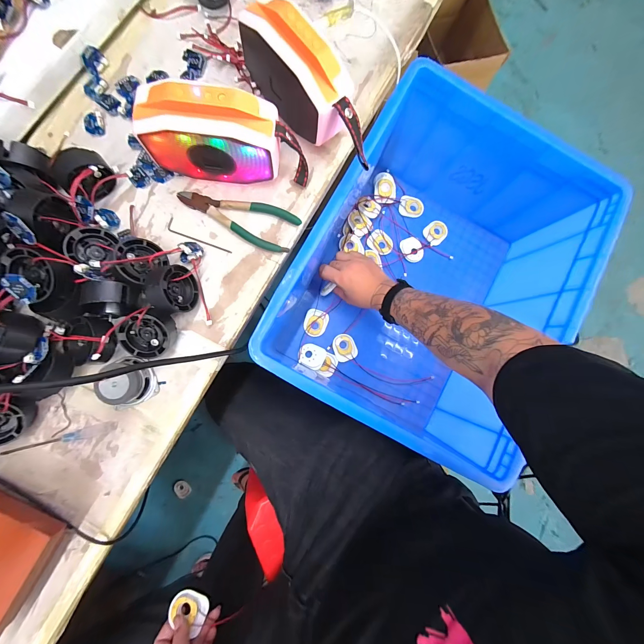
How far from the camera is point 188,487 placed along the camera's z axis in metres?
0.983

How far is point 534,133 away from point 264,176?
42.3 centimetres

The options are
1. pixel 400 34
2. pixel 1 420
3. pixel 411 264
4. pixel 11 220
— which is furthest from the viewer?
pixel 411 264

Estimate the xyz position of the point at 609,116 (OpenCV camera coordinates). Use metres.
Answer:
(1.337, -0.957, 1.277)

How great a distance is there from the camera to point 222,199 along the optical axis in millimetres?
349

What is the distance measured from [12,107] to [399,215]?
62.0 centimetres

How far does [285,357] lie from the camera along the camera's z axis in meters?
0.569

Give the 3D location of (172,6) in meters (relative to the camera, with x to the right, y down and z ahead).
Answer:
(-0.202, -0.427, 0.371)

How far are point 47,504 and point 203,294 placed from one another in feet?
0.938

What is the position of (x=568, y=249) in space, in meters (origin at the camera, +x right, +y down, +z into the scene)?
(0.434, -0.127, 0.483)

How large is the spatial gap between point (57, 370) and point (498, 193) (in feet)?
2.529

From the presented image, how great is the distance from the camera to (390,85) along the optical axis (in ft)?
1.310

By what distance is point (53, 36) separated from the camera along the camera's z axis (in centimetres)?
31.6

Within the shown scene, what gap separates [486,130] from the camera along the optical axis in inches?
18.09

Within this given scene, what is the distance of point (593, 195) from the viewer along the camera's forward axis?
46.9 centimetres

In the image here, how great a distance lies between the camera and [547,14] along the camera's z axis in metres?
1.313

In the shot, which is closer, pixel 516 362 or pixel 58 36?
pixel 516 362

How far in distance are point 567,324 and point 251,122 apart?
0.501 meters

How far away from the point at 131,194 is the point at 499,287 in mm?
698

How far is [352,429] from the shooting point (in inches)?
16.84

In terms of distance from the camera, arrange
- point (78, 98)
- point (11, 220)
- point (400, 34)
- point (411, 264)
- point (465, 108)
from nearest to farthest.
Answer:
point (11, 220) → point (78, 98) → point (400, 34) → point (465, 108) → point (411, 264)

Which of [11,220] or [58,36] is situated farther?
[58,36]

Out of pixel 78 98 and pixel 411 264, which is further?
pixel 411 264
